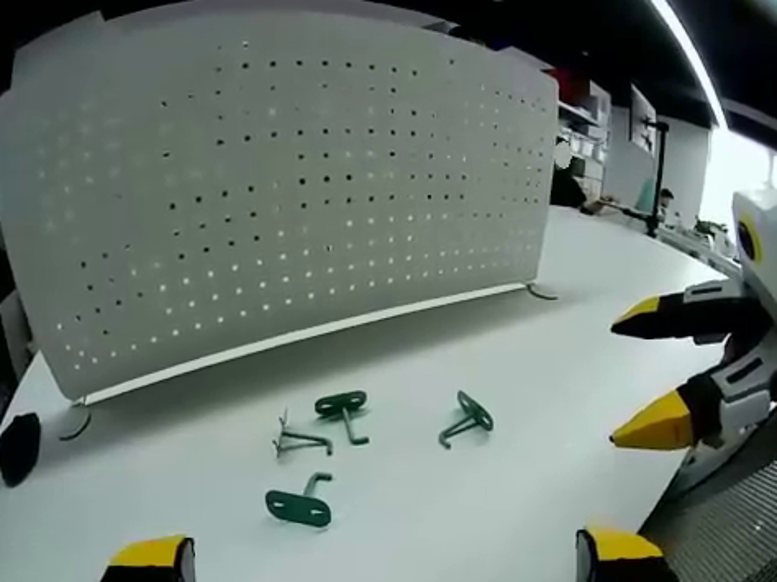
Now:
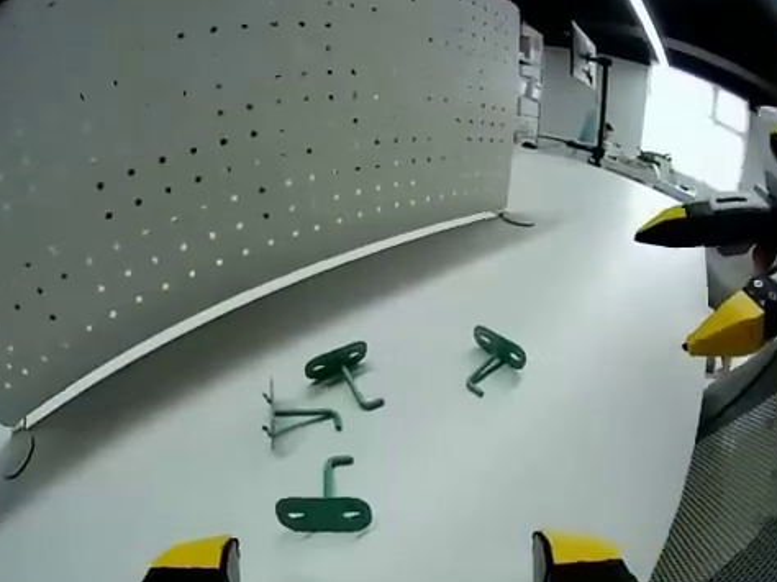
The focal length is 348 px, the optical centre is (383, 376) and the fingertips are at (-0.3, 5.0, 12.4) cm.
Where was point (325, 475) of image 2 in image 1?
[309, 484]
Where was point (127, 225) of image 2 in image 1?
[194, 266]
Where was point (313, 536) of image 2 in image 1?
[288, 524]
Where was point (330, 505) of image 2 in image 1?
[303, 502]
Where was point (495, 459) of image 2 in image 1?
[446, 499]
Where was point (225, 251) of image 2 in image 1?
[271, 299]
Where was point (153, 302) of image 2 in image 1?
[209, 330]
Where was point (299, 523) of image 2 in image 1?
[280, 512]
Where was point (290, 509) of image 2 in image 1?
[276, 499]
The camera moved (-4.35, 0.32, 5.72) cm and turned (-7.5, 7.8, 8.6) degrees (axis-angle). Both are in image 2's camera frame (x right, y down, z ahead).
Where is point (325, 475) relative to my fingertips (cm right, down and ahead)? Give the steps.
Match in image 1: (309, 484)
Lens distortion: small
Corrected for the turn = (309, 484) rotated by (7.5, -7.8, -8.6) degrees = (275, 452)
Shift in x = 275 - 325 = -50 px
Pixels from centre = 275 - 383 = -108 px
Depth = (focal length × move right - pixels from centre × move ahead) / shift = (348 × (-4.35) - (-108) × 5.72) / (-50) = (-1513.8 - (-617.76)) / (-50) = -896.04 / (-50) = 17.9 cm
Right of the camera = (x - centre x) × depth / focal length = (325 - 383) × 17.9 / 348 = -3.0 cm
Down from the camera = (y - centre y) × depth / focal length = (475 - 376) × 17.9 / 348 = 5.1 cm
Offset = (right, down, depth) - fingertips = (-3.0, 5.1, 17.9) - (-0.3, 5.0, 12.4) = (-2.7, 0.1, 5.5) cm
If I closed now, would that point be between the fingertips? no
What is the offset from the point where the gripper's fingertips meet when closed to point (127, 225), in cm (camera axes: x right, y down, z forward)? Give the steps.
Match in image 1: (194, 266)
Lens distortion: too large to triangulate
Depth ≈ 19.2 cm
Right of the camera ≈ -19.4 cm
Down from the camera ≈ -11.5 cm
Offset = (right, down, depth) - fingertips = (-19.4, -11.5, 19.2) - (-0.3, 5.0, 12.4) = (-19.1, -16.5, 6.8) cm
If I closed now, would that point be between the fingertips? no
